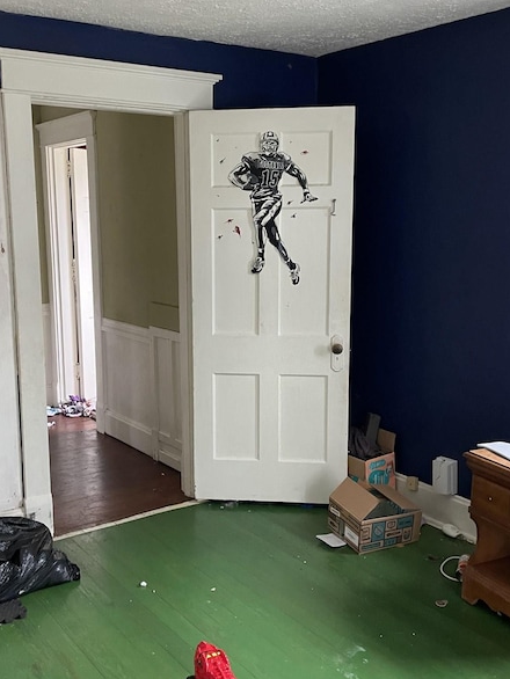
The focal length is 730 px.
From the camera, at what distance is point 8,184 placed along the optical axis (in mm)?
3274

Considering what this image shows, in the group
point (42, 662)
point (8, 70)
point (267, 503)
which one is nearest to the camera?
point (42, 662)

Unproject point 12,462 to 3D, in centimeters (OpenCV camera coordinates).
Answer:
(-117, 60, 346)

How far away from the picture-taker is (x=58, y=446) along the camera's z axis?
201 inches

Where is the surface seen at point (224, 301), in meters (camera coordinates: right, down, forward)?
(-0.17, -0.20, 3.88)

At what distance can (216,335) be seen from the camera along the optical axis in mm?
3909

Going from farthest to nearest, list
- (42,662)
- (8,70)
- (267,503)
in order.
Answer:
(267,503) → (8,70) → (42,662)

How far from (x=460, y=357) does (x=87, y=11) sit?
2.41m

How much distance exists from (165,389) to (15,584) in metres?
1.87

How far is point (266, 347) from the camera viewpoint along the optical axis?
3.89 meters

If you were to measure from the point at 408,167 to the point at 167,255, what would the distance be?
1548 mm

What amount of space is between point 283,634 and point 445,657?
1.94 ft

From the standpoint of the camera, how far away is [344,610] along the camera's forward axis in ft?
9.78

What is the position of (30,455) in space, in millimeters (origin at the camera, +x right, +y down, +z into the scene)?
(-1092, 566, 3492)

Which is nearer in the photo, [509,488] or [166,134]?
[509,488]

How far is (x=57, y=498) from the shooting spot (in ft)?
13.5

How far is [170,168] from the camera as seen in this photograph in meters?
4.38

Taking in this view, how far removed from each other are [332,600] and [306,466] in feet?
3.30

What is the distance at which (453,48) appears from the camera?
3.52 meters

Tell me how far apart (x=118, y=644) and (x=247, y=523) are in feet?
3.95

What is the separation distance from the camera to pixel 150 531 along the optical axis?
3.69m

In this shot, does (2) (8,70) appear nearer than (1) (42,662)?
No

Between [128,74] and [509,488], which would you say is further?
[128,74]
